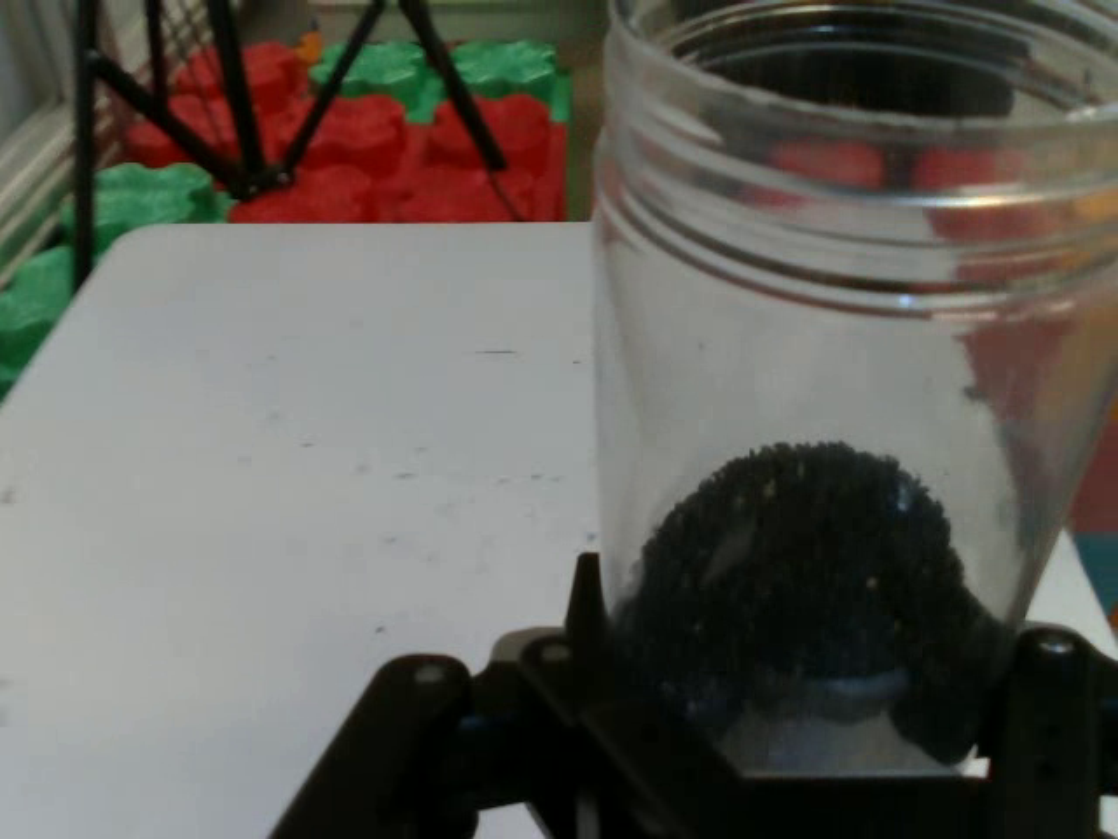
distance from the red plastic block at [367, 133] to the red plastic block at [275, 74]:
8in
